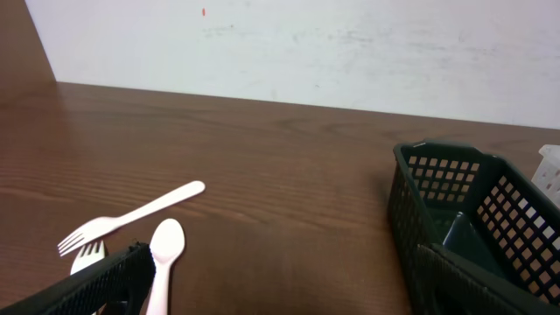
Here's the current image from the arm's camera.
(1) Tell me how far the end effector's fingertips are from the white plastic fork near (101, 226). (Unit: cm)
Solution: 28.6
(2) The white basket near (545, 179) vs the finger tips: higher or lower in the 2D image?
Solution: higher
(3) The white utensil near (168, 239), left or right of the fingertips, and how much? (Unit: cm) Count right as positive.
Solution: -11.8
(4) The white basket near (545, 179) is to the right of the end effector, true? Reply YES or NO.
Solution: YES
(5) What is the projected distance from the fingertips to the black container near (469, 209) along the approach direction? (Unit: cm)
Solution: 21.4
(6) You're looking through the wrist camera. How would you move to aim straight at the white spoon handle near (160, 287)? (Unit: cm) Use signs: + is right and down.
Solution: -10.9, +14.4
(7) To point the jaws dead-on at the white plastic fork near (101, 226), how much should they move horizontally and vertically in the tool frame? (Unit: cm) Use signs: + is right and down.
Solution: -19.3, +12.7
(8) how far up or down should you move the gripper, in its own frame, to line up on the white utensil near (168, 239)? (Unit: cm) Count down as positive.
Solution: +13.4
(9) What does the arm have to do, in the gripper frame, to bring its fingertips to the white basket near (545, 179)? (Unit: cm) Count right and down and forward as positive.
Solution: +32.1, +10.2, +22.6
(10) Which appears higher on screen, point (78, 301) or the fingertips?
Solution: the fingertips
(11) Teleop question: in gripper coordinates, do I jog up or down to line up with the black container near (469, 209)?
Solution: down
